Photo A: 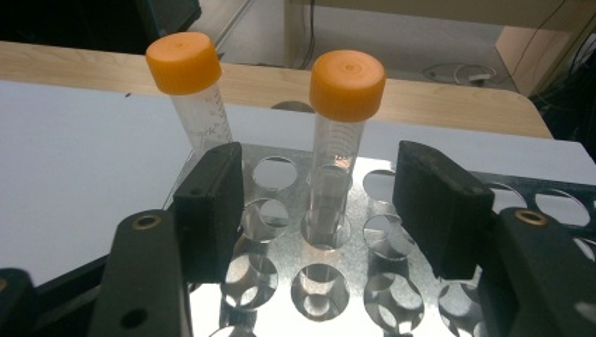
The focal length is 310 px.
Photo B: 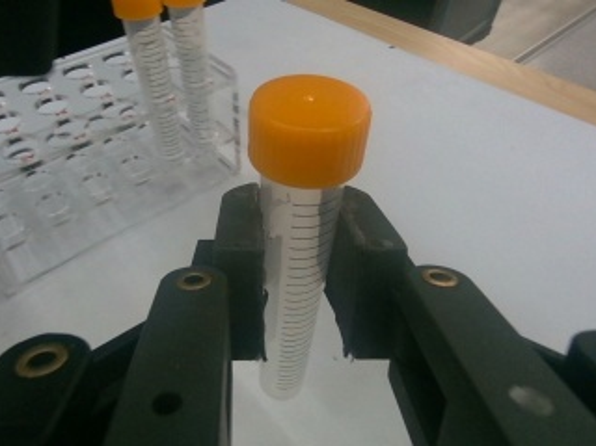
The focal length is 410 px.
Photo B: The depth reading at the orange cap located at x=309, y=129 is 5.9 centimetres.
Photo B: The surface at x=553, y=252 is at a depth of 24.1 centimetres.
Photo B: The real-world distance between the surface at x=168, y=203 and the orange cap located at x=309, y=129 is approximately 20.5 centimetres.
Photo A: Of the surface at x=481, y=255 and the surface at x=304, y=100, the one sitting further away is the surface at x=304, y=100.
